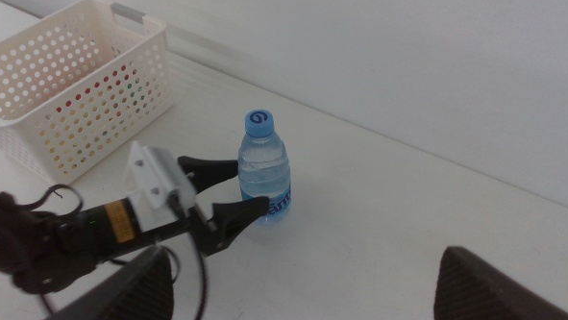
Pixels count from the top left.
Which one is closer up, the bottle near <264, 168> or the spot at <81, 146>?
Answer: The bottle near <264, 168>, by the look of it.
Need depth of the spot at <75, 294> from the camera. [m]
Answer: I'd say 0.51 m.
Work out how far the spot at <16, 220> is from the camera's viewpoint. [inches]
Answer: It's about 14 in away.
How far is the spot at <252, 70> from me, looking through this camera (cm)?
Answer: Estimated at 78 cm.
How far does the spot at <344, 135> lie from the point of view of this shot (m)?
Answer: I'd say 0.70 m.
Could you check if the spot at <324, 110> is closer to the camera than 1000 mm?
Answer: yes
